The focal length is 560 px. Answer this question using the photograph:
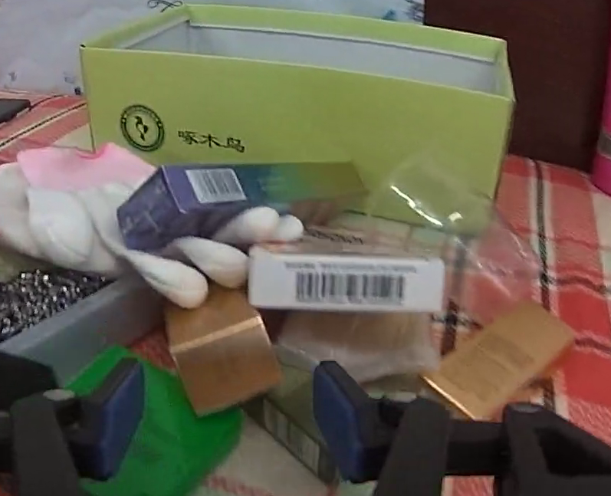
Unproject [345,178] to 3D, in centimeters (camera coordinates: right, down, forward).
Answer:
(2.3, -3.9, 32.0)

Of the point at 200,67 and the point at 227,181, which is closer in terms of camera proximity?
the point at 227,181

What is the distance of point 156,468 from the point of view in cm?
17.0

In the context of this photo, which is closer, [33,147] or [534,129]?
[33,147]

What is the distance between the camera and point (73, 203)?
228mm

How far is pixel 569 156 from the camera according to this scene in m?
0.453

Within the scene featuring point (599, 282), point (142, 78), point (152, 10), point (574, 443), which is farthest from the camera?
point (152, 10)

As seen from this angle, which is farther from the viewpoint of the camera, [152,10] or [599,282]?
[152,10]

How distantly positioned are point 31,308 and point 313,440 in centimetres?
11.9

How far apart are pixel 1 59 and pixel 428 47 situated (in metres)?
0.464

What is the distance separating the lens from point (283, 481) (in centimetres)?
19.2

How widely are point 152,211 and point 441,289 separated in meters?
0.115

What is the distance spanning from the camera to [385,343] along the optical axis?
0.687 feet

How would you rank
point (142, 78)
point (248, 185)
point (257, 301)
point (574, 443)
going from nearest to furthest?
point (574, 443)
point (257, 301)
point (248, 185)
point (142, 78)

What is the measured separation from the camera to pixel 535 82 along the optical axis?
43.3 cm

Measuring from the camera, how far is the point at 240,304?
0.628 ft

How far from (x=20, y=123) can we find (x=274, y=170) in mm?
306

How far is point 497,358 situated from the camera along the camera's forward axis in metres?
0.221

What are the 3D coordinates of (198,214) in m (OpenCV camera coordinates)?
(-0.042, -0.013, 0.223)

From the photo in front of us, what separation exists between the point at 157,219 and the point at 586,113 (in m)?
0.378

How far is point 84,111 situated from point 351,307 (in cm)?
39.7

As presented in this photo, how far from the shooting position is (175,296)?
0.671 feet

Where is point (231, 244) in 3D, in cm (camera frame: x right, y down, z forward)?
(-3.1, -0.1, 24.0)
